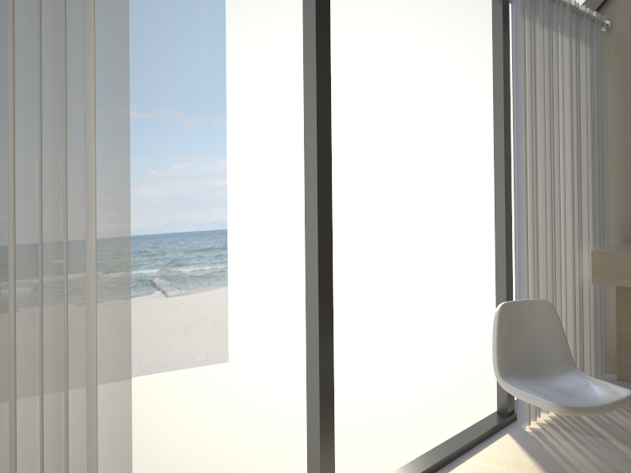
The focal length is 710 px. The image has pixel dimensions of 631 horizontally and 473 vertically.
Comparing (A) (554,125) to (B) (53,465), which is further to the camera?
(A) (554,125)

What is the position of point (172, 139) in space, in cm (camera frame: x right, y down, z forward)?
(-264, -179, 1308)

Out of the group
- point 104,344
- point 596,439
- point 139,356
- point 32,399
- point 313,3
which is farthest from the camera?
point 139,356

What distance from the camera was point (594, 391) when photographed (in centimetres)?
259

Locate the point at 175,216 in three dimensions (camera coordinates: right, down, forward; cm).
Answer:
(-258, -38, 1321)

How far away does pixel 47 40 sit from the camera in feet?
4.73

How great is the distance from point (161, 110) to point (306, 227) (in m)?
11.2

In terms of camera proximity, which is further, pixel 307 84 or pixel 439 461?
pixel 439 461

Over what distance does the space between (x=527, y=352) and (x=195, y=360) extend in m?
11.4

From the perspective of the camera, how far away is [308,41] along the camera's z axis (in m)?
2.25

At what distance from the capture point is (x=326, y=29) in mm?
2263

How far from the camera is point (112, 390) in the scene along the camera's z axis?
160 centimetres

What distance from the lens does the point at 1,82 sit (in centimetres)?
135

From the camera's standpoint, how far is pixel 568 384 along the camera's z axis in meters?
2.69

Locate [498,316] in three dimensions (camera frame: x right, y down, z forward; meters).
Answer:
(0.71, 0.31, 2.73)

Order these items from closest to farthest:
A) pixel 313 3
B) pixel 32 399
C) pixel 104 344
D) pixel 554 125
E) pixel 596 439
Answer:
pixel 32 399 → pixel 104 344 → pixel 313 3 → pixel 596 439 → pixel 554 125

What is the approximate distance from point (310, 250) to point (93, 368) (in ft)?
3.02

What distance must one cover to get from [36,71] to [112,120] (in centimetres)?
20

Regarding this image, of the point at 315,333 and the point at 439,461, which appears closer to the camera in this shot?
the point at 315,333

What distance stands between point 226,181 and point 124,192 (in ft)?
40.0

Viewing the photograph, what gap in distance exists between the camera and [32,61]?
1397mm

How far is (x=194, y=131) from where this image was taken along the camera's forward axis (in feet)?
43.5

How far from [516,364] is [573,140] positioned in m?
1.43
